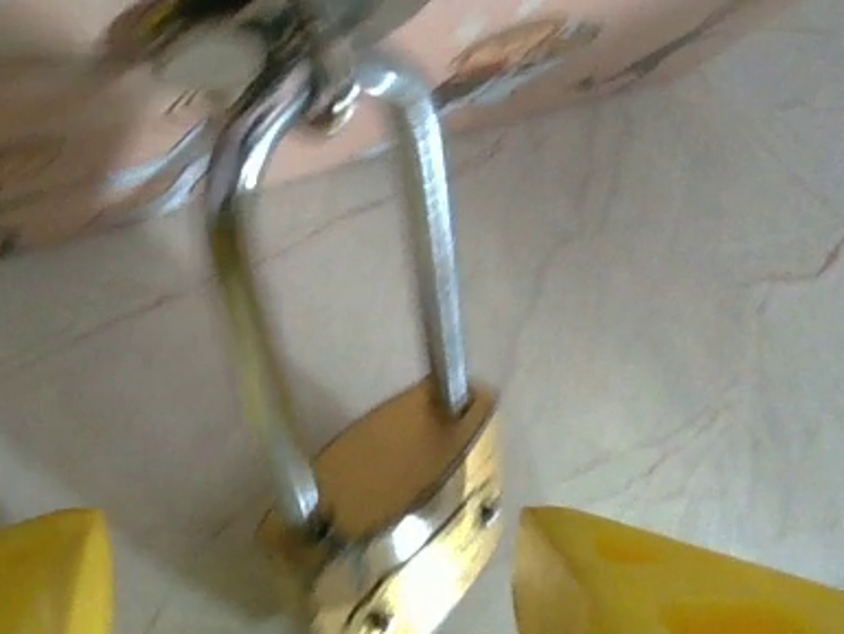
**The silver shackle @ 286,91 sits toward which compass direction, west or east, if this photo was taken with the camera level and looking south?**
East

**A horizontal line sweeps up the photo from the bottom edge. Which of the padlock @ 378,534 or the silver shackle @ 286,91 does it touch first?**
The padlock

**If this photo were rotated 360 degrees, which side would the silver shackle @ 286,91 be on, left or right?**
Left

